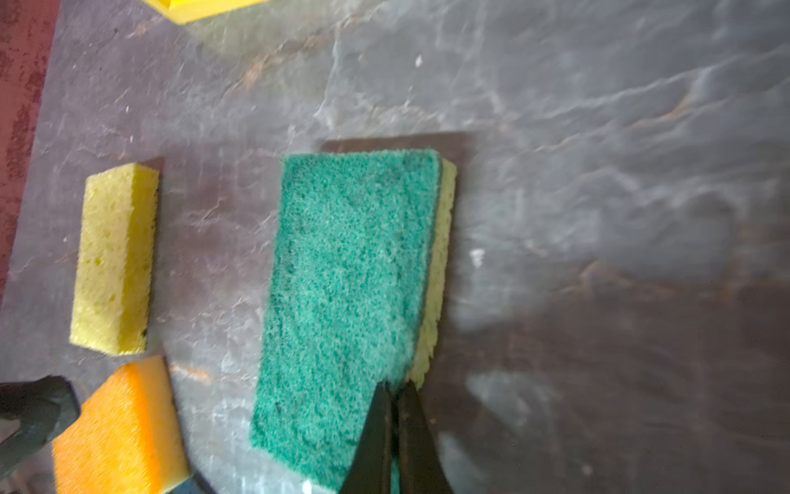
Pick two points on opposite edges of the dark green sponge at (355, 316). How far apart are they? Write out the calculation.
Actual size ≈ 7.1 cm
Edge pixels: (266, 305), (438, 327)
Size in the image = √((438 − 266)² + (327 − 305)²) = 173 px
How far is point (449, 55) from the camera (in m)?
0.11
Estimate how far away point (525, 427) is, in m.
0.09
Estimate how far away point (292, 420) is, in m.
0.11
